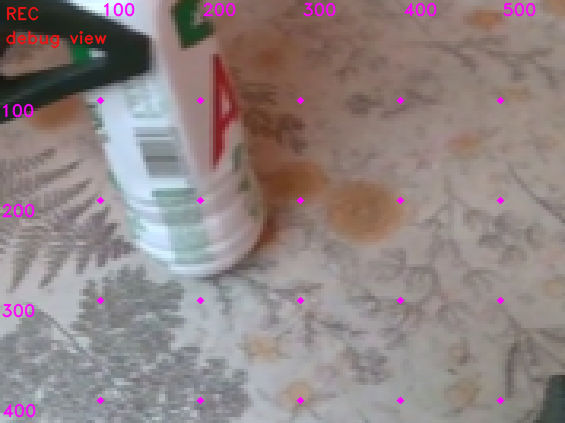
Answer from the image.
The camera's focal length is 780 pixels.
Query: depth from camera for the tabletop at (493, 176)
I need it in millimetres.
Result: 412 mm
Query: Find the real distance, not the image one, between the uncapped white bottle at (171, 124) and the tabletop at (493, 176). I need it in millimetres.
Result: 184 mm
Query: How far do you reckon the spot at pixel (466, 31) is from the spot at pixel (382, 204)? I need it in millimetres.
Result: 142 mm
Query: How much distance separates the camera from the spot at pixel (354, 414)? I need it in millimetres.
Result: 342 mm
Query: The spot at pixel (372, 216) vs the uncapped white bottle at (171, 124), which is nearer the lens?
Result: the uncapped white bottle at (171, 124)
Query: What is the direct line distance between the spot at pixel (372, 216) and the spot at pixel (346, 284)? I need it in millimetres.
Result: 43 mm
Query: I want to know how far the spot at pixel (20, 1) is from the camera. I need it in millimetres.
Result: 250 mm
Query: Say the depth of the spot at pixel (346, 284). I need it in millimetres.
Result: 382 mm
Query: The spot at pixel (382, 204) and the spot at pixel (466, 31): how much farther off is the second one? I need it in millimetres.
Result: 74 mm
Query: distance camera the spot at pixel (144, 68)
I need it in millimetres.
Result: 282 mm
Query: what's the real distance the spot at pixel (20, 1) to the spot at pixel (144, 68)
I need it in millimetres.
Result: 52 mm
